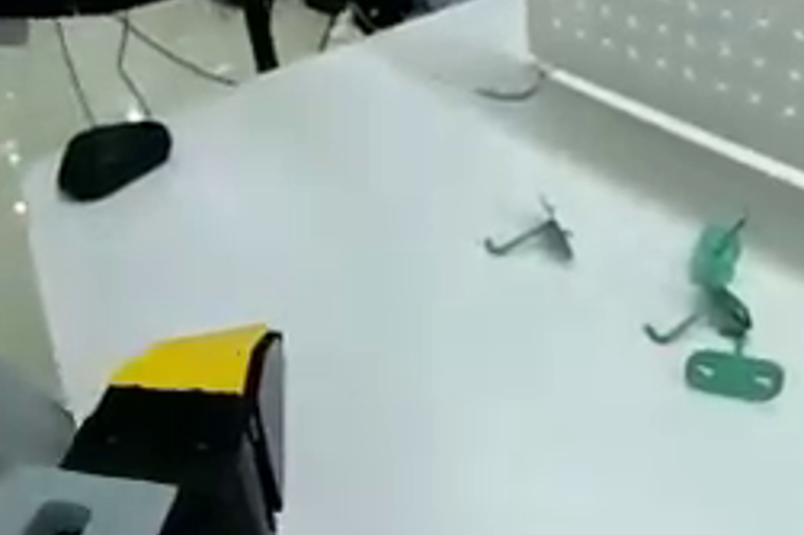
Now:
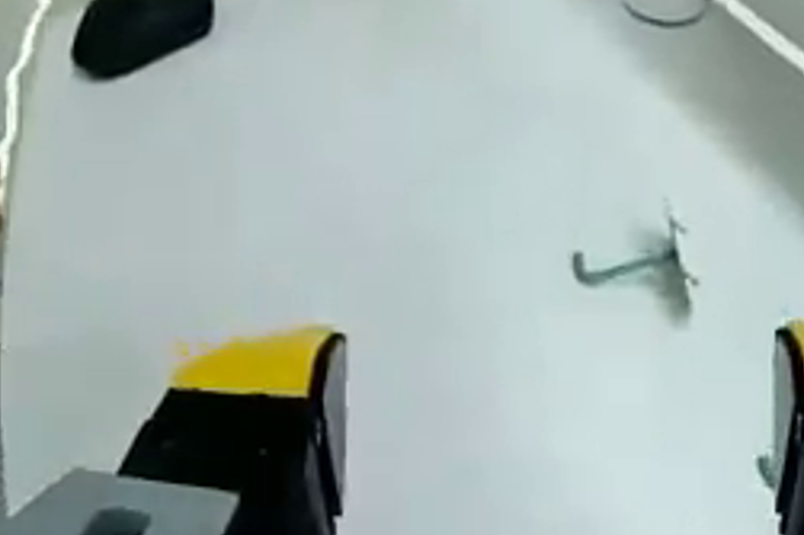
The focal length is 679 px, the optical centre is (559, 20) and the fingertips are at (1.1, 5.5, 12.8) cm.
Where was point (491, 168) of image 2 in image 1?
[411, 210]
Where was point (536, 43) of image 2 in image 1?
[422, 126]
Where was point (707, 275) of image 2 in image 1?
[586, 255]
